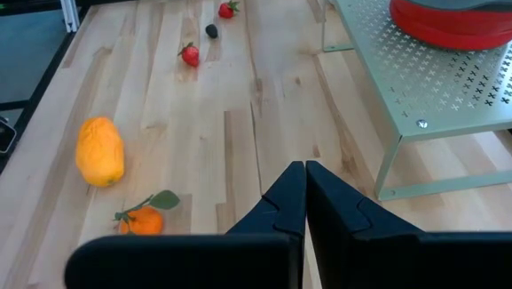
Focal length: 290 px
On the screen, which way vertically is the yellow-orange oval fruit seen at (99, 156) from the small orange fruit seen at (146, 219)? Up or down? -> up
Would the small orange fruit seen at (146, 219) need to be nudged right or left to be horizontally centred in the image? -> right
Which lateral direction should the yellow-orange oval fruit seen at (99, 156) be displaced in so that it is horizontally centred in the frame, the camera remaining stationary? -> right
